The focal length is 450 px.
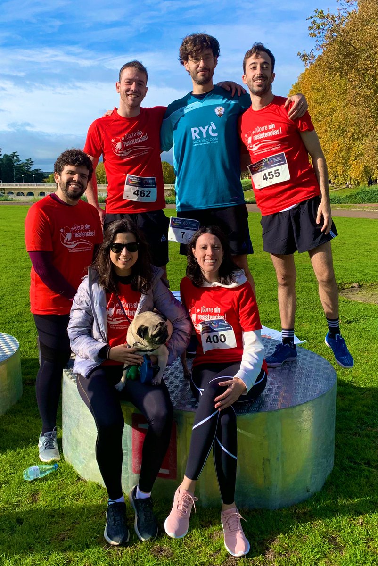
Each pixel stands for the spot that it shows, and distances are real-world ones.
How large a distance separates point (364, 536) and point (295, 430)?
0.67 metres

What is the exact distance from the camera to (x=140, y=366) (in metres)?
2.74

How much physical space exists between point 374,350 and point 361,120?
19.1 m

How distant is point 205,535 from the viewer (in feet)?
8.48

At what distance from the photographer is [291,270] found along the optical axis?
12.4ft

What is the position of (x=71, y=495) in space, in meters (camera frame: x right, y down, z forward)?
(-0.76, 1.39, 2.94)

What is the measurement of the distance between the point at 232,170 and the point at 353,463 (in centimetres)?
242

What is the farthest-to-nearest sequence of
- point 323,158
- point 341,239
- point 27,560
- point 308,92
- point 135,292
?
point 308,92 > point 341,239 > point 323,158 > point 135,292 > point 27,560

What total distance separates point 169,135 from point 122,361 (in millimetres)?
2070

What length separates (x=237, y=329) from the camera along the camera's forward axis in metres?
2.89

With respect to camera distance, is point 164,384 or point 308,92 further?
point 308,92

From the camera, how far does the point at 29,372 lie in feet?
16.5

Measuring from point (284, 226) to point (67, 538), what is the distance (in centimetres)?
261

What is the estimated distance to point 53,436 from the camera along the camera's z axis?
3.46 m

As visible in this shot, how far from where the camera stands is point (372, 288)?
885 cm

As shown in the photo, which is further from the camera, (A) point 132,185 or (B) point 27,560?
(A) point 132,185

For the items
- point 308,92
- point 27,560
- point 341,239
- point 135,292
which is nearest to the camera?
point 27,560

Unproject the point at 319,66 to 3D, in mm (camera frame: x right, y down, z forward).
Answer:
(6752, -11180, 23281)

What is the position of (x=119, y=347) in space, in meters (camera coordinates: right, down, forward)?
(-0.42, 0.39, 2.71)

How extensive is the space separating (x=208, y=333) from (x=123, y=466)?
3.33 ft

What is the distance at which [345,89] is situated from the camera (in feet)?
79.2

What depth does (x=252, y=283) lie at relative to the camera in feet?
13.2

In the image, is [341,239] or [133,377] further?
[341,239]
